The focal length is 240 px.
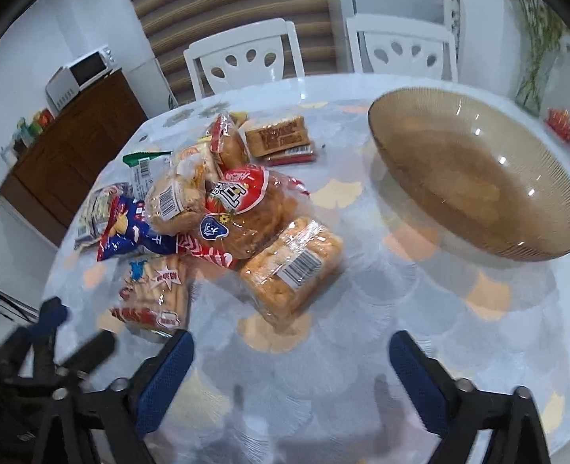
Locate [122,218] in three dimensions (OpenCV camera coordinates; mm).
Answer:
(-185, -21, 234)

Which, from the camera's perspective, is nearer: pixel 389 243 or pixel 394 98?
pixel 389 243

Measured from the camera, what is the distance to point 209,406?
0.146 m

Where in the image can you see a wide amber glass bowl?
(523, 245)

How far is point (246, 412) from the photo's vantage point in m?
0.141

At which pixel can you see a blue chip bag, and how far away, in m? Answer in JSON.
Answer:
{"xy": [127, 229], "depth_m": 0.228}

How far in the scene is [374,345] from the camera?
15.5cm

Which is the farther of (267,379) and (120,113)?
(120,113)

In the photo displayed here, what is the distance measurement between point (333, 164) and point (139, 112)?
1.870 m

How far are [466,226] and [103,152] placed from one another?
1683 millimetres

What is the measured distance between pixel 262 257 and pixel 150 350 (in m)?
0.140

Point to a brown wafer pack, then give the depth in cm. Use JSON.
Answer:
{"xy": [278, 136], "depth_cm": 28.0}

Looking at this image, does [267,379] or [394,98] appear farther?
[394,98]

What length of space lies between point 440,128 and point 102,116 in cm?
171.4

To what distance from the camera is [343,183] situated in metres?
0.257

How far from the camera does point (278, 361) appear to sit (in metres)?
0.162

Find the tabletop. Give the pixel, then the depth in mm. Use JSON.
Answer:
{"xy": [365, 300], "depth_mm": 178}

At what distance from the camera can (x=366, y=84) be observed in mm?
455

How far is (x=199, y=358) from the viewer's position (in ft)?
0.566

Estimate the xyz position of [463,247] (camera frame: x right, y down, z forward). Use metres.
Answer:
(0.167, 0.009, 0.184)

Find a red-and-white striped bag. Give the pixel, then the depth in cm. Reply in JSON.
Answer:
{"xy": [242, 213], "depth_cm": 19.5}

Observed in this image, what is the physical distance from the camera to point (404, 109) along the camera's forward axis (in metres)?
0.255
